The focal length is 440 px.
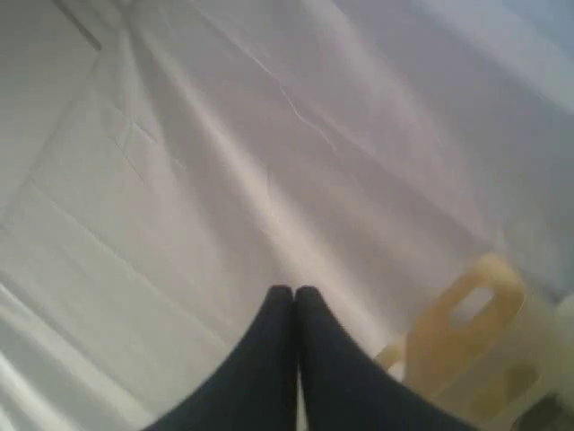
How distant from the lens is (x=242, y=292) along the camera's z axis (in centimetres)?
87.1

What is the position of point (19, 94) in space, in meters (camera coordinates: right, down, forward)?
(-0.564, -0.214, 0.943)

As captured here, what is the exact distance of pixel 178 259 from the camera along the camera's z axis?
895 mm

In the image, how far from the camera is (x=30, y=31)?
0.93 metres

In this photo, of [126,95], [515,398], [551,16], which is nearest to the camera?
[515,398]

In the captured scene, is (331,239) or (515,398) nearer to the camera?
(515,398)

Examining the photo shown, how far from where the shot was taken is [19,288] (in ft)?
3.18

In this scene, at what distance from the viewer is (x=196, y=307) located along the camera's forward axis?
892mm

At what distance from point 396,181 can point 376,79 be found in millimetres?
185

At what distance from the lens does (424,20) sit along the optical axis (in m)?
0.76

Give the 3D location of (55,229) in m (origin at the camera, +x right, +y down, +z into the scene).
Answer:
(-0.487, 0.070, 0.941)

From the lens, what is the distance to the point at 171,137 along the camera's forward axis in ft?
2.89

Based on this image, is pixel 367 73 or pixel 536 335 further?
pixel 367 73

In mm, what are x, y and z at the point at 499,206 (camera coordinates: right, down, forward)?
(359, 18, 750)

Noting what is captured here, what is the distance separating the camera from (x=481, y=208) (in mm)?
759

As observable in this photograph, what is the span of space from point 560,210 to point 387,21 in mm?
427

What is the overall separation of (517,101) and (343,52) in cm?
30.2

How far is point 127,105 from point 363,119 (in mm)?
473

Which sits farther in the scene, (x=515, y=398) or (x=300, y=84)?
(x=300, y=84)

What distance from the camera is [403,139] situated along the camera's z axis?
0.78 m

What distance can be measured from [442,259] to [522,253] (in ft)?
0.41

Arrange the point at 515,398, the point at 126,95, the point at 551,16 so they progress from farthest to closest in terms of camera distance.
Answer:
the point at 126,95 → the point at 551,16 → the point at 515,398

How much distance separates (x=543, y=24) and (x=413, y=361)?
1.842ft
